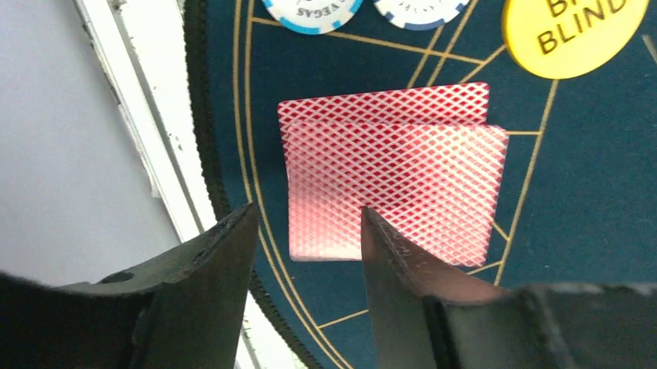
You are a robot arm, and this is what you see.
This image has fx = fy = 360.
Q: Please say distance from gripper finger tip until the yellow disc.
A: The gap between the jaw tips and the yellow disc is about 127 mm.
